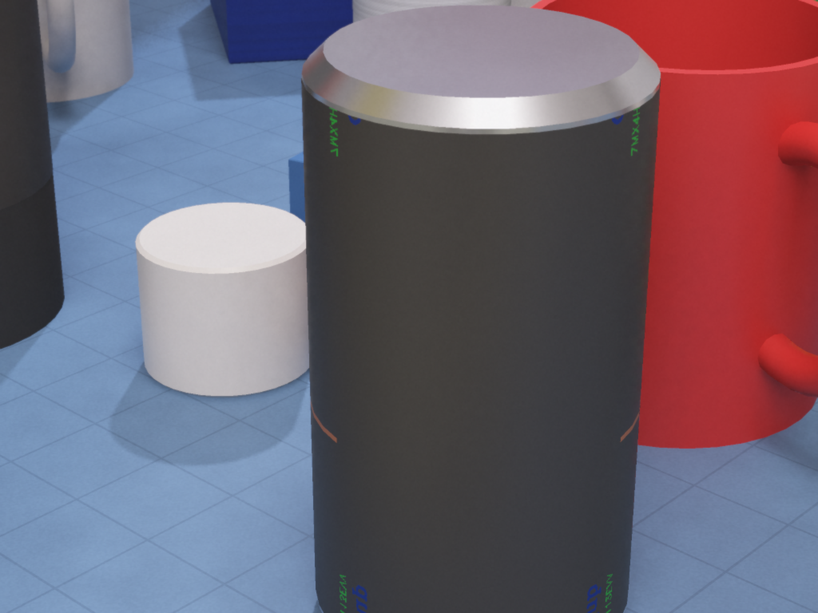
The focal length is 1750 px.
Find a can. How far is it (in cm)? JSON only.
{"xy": [476, 308], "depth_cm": 30.8}
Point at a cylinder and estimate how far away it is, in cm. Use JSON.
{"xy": [224, 299], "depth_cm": 44.3}
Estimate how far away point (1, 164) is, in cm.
46.4
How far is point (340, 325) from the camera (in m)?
0.323
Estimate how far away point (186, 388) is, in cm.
45.6
